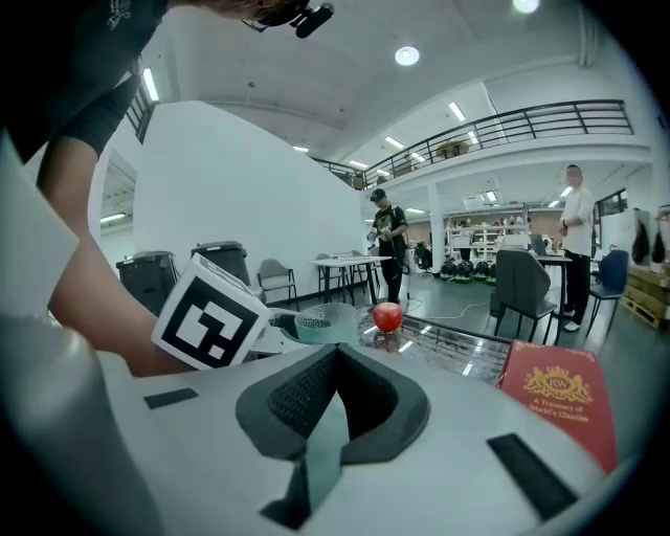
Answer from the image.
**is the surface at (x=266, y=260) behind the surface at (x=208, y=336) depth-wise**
yes

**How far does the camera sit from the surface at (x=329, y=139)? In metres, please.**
5.77 m

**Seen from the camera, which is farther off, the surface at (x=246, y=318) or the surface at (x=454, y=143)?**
the surface at (x=454, y=143)

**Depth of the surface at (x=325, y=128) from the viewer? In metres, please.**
5.02 m

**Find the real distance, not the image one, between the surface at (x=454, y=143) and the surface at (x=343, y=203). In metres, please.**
3.30 m

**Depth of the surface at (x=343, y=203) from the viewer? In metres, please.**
3.09 m

